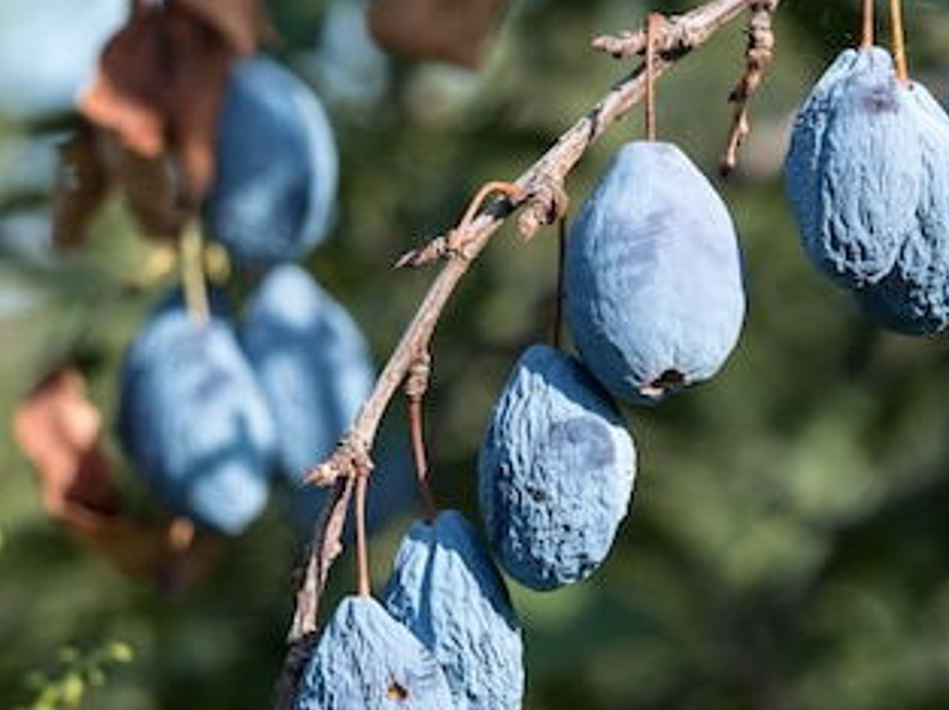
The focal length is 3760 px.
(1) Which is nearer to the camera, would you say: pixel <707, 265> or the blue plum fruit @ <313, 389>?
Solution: pixel <707, 265>
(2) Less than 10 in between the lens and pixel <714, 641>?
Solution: no
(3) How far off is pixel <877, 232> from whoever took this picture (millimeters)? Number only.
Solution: 422
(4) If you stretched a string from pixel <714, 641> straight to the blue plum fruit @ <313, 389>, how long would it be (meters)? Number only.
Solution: 0.253
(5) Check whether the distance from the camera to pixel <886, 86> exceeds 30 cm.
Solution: yes
